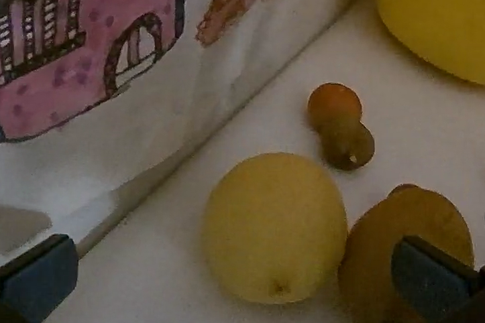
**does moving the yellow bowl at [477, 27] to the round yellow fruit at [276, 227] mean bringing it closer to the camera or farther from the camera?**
Closer

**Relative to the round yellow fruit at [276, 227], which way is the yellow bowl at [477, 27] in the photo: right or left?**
Right

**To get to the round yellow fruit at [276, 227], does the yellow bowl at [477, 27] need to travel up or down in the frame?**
Down

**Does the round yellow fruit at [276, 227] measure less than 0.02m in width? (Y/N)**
N

